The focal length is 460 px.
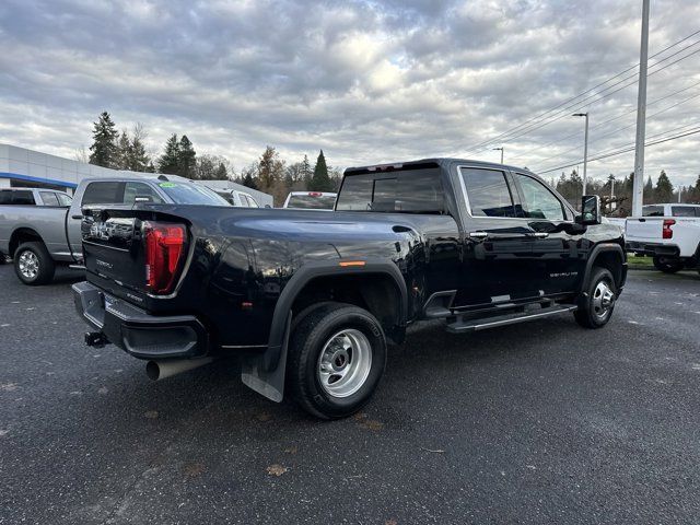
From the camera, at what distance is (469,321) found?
4.53 m

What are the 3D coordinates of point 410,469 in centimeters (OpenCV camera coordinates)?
(36, 124, 273)

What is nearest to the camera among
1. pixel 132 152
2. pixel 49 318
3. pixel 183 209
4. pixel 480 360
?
pixel 183 209

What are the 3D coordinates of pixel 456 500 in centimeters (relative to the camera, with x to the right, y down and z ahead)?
(58, 128, 246)

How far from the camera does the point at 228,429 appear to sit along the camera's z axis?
3.18 m

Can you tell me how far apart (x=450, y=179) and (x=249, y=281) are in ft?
7.77

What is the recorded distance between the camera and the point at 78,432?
121 inches

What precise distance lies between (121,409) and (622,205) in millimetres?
64857

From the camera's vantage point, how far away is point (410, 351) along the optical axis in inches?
199

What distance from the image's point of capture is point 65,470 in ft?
8.66

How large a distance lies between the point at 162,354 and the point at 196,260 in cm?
59

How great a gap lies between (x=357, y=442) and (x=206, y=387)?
5.09 ft

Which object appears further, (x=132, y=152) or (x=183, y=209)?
(x=132, y=152)

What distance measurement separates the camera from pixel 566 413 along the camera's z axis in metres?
3.51

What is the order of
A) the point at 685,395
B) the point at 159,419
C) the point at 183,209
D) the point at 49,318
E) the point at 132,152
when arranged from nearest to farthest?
the point at 183,209
the point at 159,419
the point at 685,395
the point at 49,318
the point at 132,152

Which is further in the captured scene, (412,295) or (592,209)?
(592,209)

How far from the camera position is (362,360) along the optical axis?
11.4 feet

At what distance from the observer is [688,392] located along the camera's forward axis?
400 cm

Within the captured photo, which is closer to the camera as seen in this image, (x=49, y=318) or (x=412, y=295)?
(x=412, y=295)

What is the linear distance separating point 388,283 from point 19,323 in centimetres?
510

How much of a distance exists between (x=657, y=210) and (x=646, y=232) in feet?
22.8

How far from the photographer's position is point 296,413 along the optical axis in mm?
3432

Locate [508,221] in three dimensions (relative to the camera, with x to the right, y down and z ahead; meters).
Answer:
(1.63, -0.42, 4.70)
